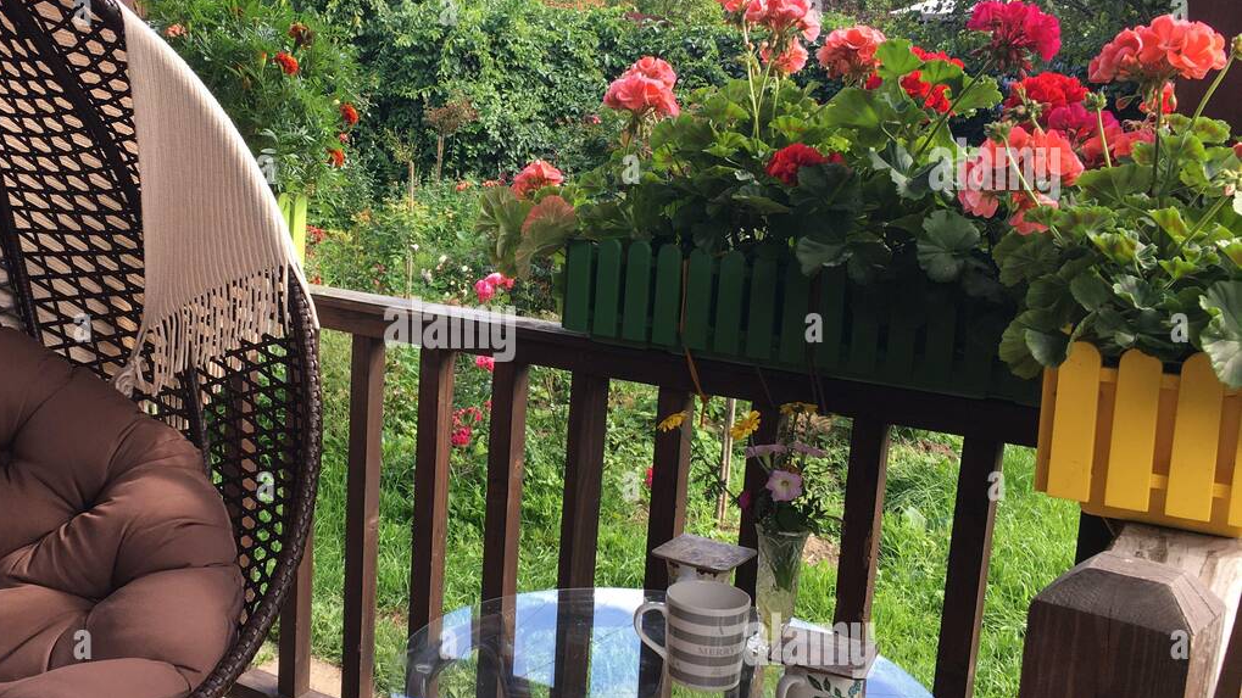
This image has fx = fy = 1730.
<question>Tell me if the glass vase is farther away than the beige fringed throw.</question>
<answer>Nope.</answer>
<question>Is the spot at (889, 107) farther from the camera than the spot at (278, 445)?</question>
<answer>Nope.</answer>
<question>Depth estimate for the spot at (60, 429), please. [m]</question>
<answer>2.4</answer>
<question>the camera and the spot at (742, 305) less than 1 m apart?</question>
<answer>Nope.</answer>
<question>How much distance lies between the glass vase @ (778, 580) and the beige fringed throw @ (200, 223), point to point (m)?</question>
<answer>0.9</answer>
